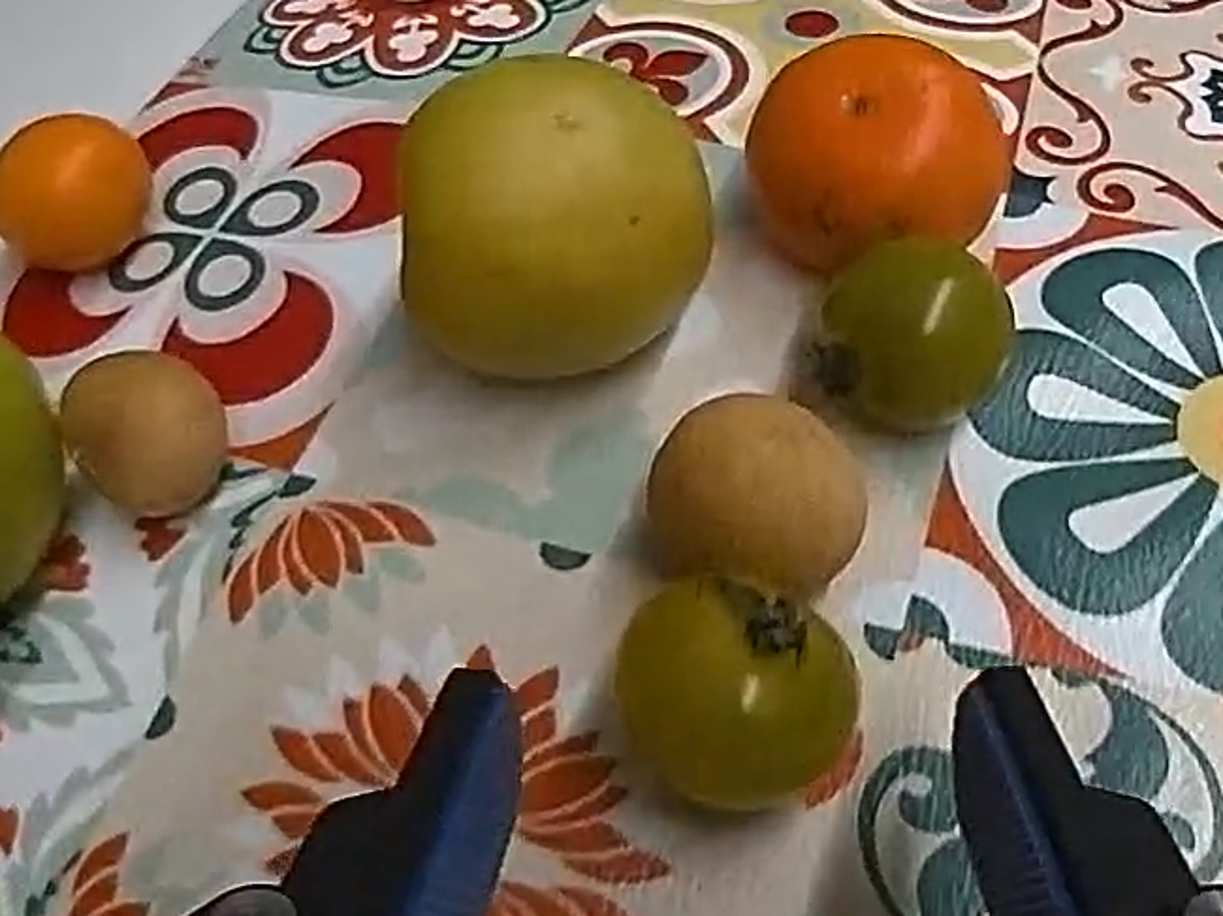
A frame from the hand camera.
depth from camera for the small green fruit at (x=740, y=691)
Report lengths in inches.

5.0 in

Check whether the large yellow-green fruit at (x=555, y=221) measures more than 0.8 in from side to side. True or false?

true

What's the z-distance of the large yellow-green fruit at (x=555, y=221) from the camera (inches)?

6.1 in

